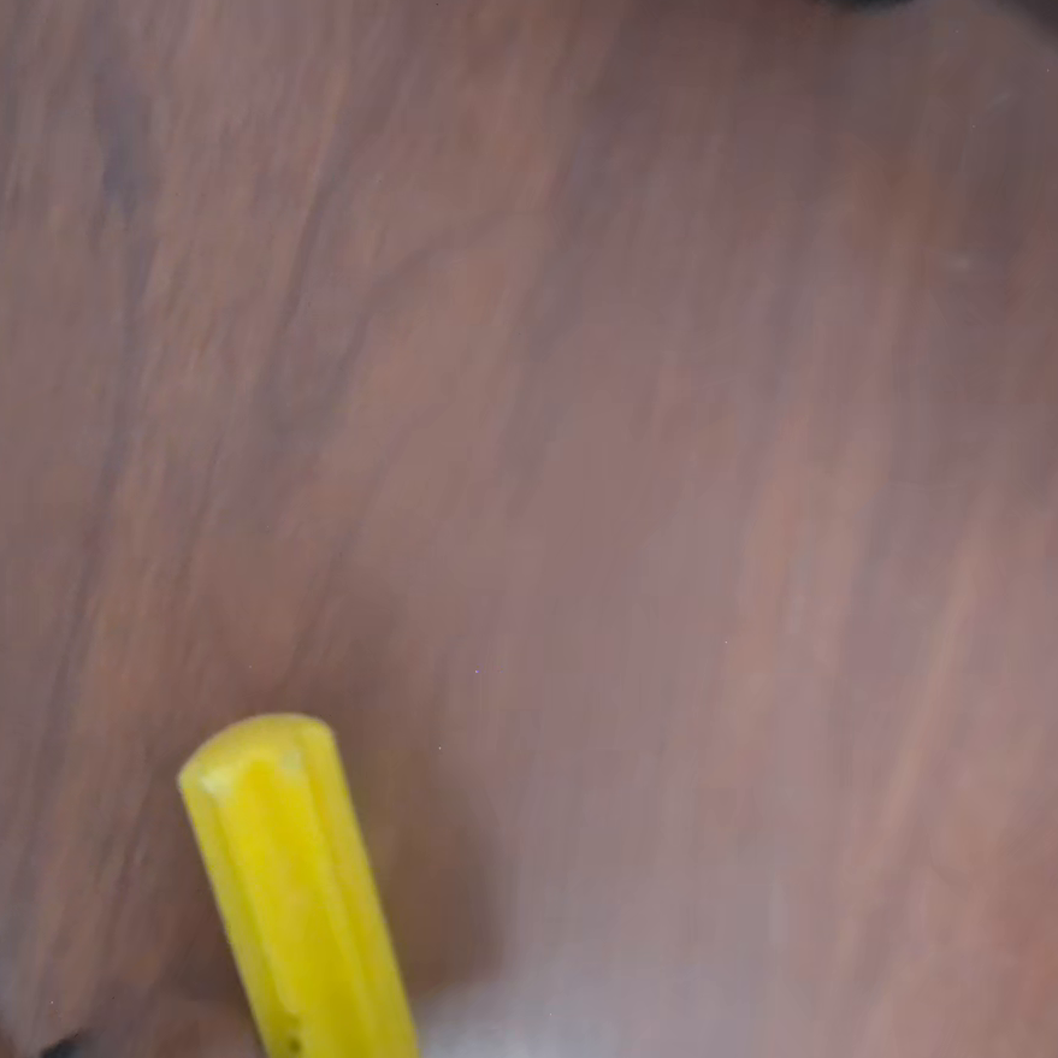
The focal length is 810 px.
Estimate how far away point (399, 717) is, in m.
0.108
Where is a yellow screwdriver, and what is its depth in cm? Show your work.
Pixel: (325, 977)
Endpoints: (267, 1056), (411, 1015)
Apparent span = sqrt((411 - 267)^2 + (1056 - 1015)^2) = 150 px
Actual span ≈ 1.7 cm
Distance = focal length * actual span / apparent span = 810 * 1.7 / 150 = 9.2 cm
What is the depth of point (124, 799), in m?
0.102
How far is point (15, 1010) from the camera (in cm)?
10.2
